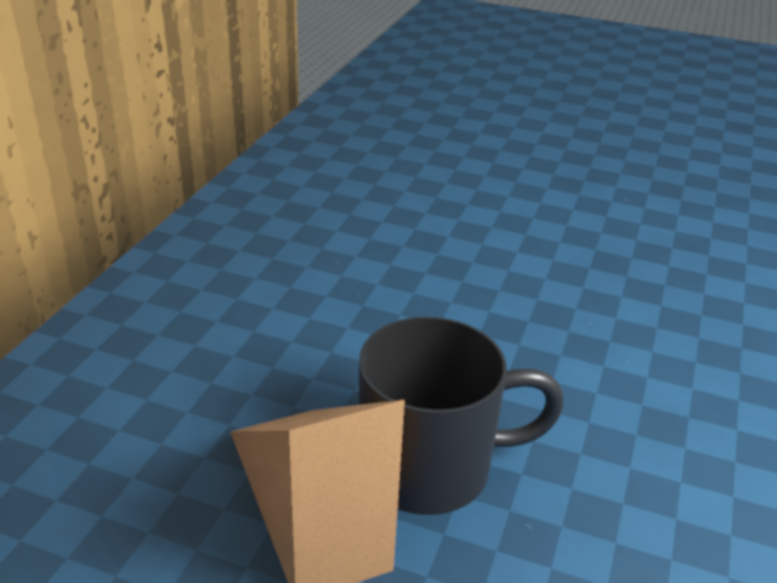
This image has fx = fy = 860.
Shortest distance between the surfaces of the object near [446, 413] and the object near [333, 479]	0.007 meters
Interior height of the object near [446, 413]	0.070 meters
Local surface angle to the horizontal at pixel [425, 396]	89 deg
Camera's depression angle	35 deg
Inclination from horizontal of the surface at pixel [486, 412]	89 deg
